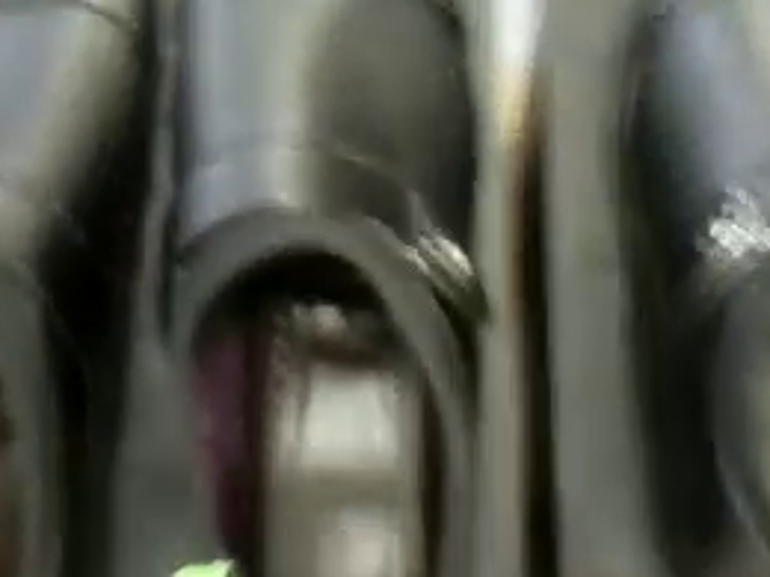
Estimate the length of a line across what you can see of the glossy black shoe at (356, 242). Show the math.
Actual size ≈ 7.4 cm
Edge pixels: (173, 242), (466, 242)
Apparent size = 466 − 173 = 293 px
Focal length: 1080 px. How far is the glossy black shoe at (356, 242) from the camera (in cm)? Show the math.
Depth = focal length × actual size ÷ apparent size = 1080 × 7.4 ÷ 293 = 27.3 cm
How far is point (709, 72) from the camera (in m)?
0.313
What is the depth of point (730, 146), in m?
0.299
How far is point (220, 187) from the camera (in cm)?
24.8
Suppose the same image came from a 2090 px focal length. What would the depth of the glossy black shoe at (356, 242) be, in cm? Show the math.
Depth = focal length × actual size ÷ apparent size = 2090 × 7.4 ÷ 293 = 52.8 cm
